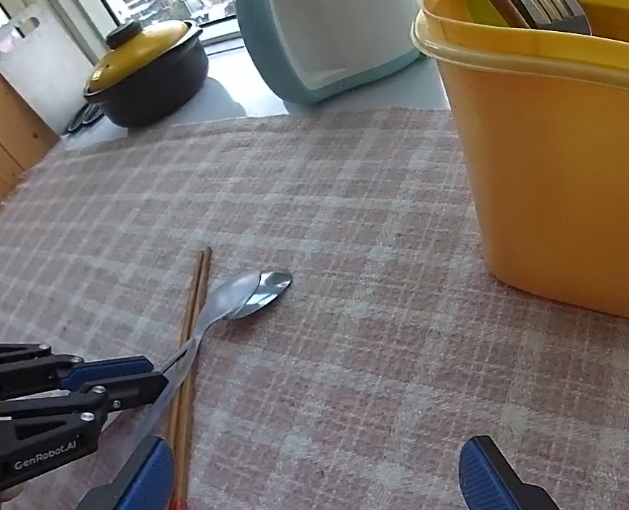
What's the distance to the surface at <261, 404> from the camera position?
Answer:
~21.8 cm
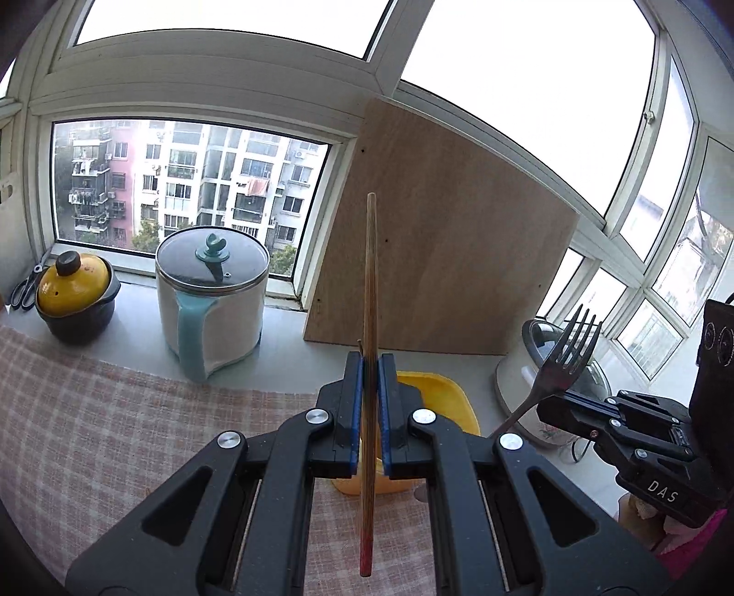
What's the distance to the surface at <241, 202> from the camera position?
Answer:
~46.2 cm
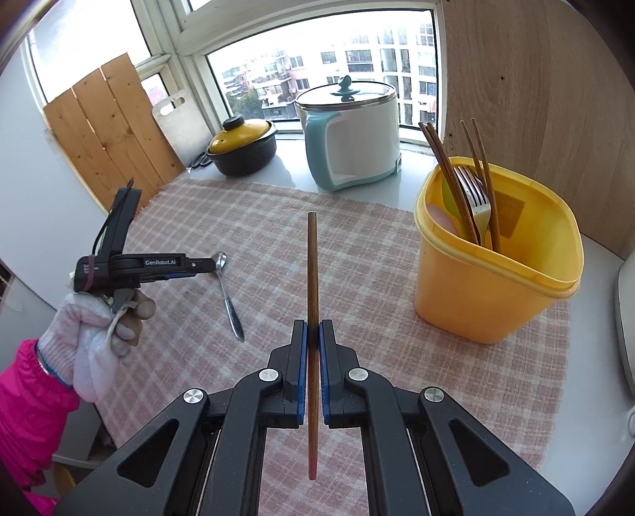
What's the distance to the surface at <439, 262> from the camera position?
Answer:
~15.2 cm
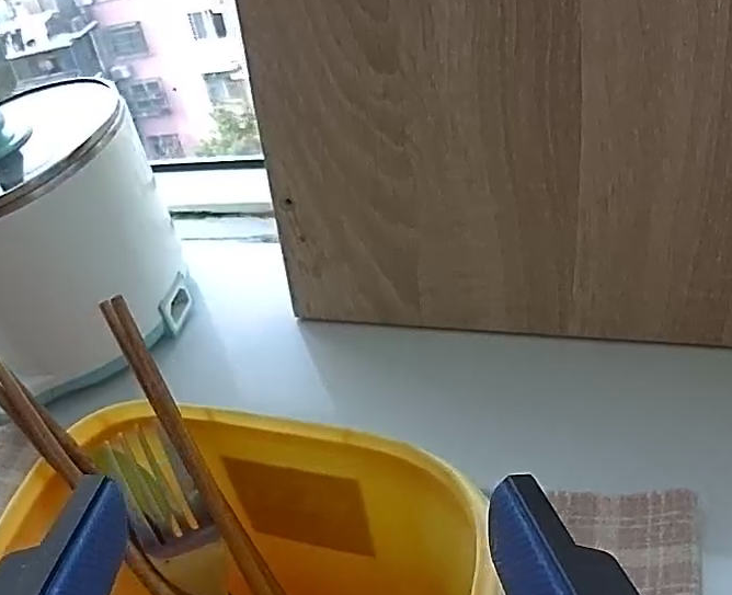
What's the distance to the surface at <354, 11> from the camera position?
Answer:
~30.8 cm
